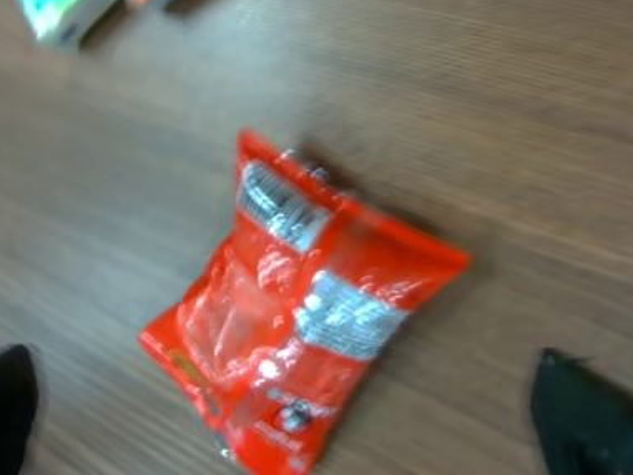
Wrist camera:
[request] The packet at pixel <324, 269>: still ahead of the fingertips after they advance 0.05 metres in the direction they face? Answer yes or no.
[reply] yes
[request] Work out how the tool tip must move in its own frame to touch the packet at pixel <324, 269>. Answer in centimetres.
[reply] It's 1.6 centimetres right, 5.7 centimetres down and 11.4 centimetres forward in the gripper's frame.
